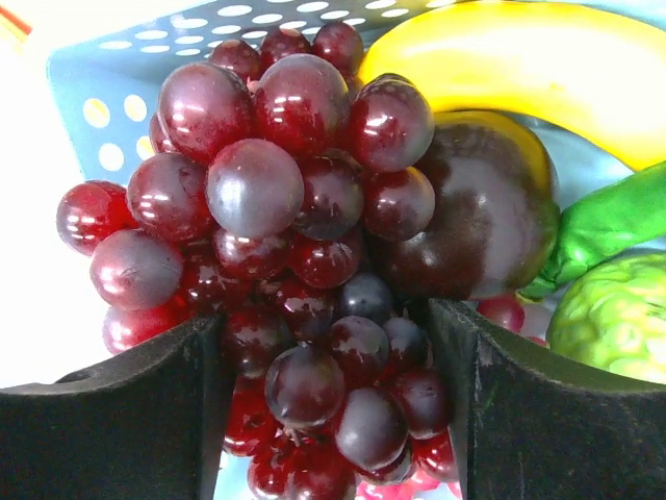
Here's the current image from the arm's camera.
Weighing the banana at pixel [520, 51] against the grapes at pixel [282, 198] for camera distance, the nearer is the grapes.
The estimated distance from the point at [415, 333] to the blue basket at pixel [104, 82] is 13 centimetres.
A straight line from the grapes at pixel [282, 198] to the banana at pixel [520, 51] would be 8 centimetres long.
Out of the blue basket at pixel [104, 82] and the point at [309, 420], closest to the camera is the point at [309, 420].
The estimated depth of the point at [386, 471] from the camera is 11 centimetres.
